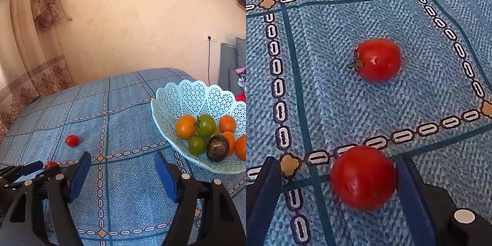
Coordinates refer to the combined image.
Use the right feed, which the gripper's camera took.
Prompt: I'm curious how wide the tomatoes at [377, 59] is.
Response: approximately 2.8 cm

